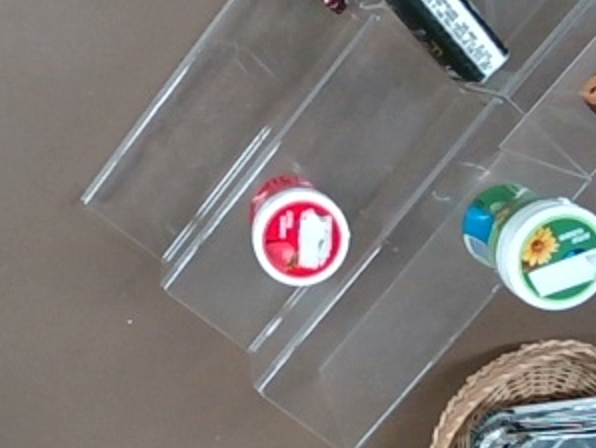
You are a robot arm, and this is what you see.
<question>Is the point at [479, 323] less than 30 centimetres away from where the picture was taken? Yes or no?</question>
<answer>No</answer>
<question>For this image, determine the depth of the point at [213, 97]. Give it in cm. Answer in a sentence.</question>
<answer>Measured from the camera, the point at [213, 97] is 57.1 centimetres away.</answer>
<question>Depth estimate for the point at [235, 93], please. Give it in cm. Answer in a sentence.</question>
<answer>In camera coordinates, the point at [235, 93] has a depth of 57.2 centimetres.</answer>
<question>Is the point at [449, 261] in excess of 30 centimetres from the lens? Yes or no?</question>
<answer>Yes</answer>
<question>Less than 30 centimetres between the lens and the point at [533, 55]? Yes or no?</question>
<answer>No</answer>
<question>Find the distance between the point at [159, 249] and the camera. Give it in cm. Answer in a sentence.</question>
<answer>Looking through the camera, the point at [159, 249] is about 59.0 centimetres away.</answer>
<question>Estimate how far from the lens the point at [563, 25] is. Give it in cm. Answer in a sentence.</question>
<answer>The image puts the point at [563, 25] at a depth of 53.8 centimetres.</answer>
